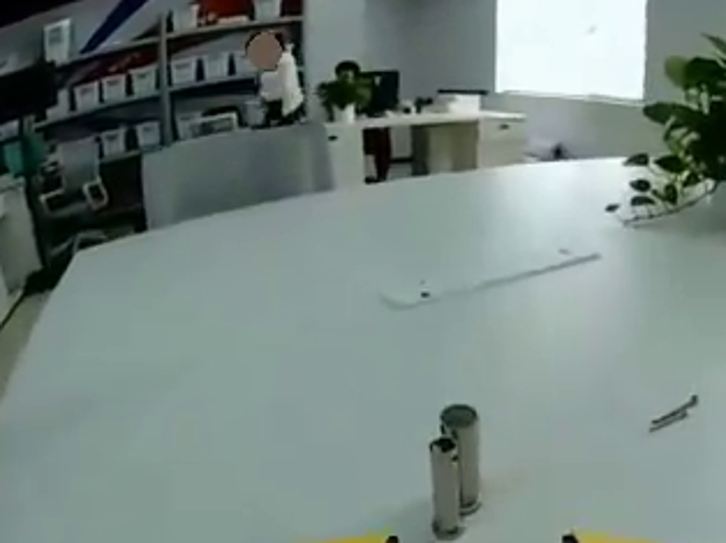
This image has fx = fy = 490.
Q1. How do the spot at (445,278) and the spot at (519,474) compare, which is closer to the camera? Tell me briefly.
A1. The spot at (519,474) is closer.

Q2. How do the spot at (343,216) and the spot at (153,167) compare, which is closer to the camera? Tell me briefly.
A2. The spot at (343,216) is closer.

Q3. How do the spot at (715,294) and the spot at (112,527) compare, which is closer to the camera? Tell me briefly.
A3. The spot at (112,527) is closer.

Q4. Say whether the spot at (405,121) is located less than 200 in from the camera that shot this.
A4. Yes

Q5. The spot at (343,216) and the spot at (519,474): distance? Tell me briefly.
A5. Straight line: 26 in.

